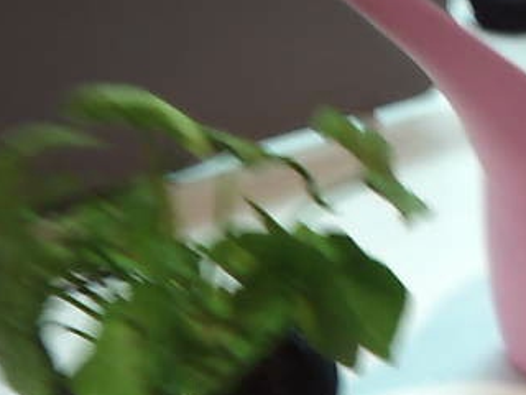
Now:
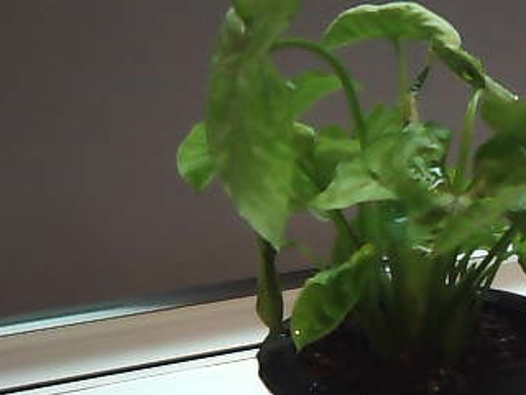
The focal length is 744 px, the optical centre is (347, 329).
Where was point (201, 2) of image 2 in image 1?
out of view
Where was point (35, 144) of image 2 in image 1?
out of view
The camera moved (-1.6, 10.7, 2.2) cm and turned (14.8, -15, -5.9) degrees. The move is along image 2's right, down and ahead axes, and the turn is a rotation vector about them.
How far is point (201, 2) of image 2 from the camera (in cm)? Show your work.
Match in image 1: out of view, so can't triangulate
Depth by eye ≈ 63.4 cm
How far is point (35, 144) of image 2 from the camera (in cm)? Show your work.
Match in image 1: out of view, so can't triangulate
Depth by eye ≈ 64.2 cm
